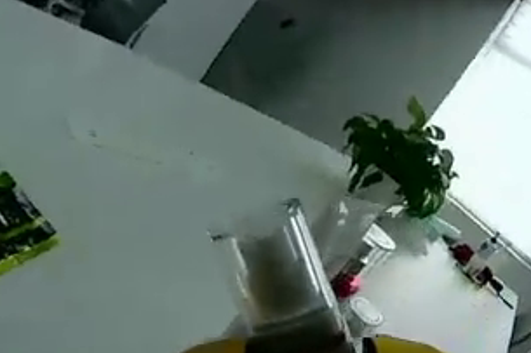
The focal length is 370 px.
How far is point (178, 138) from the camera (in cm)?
62.9
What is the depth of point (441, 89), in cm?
258.6
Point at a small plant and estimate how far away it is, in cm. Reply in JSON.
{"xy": [383, 152], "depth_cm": 105.6}
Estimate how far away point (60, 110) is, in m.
0.416
